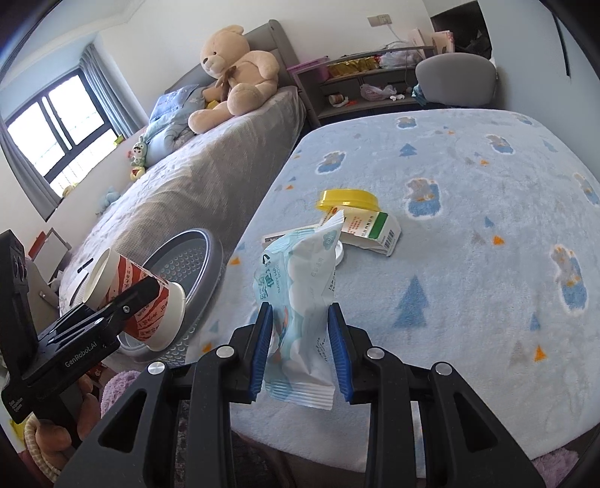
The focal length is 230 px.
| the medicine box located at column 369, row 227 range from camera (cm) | 23 |
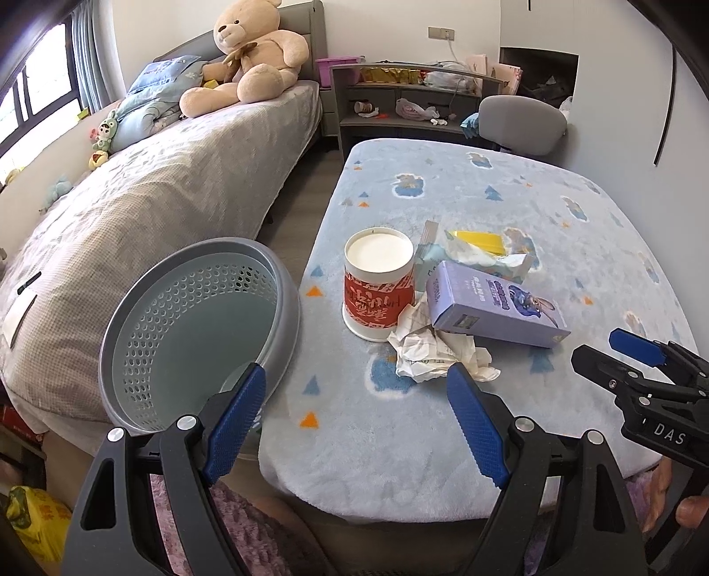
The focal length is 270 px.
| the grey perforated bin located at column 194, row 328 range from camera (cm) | 38 |
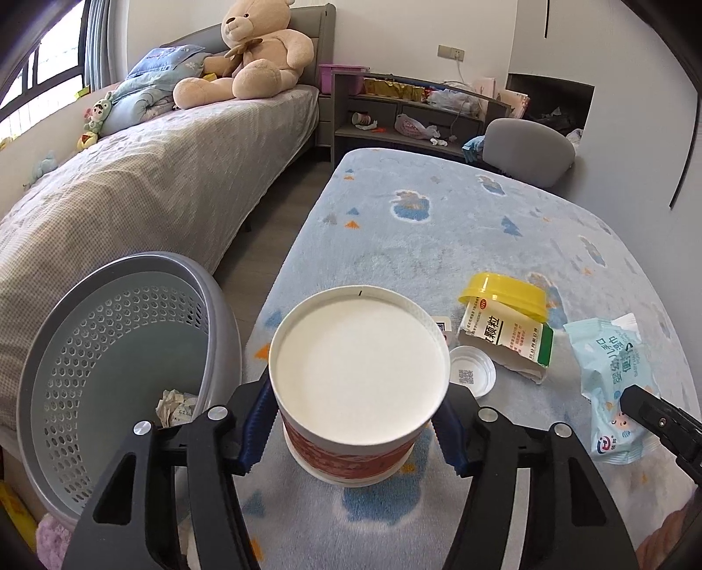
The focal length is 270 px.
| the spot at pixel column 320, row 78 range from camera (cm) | 114 |
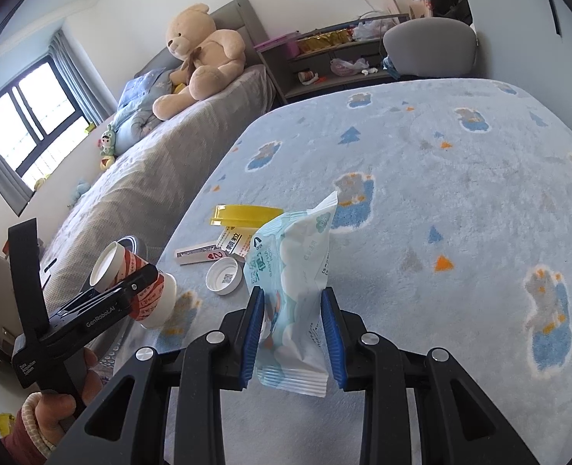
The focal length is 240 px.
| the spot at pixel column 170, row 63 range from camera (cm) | 143 |
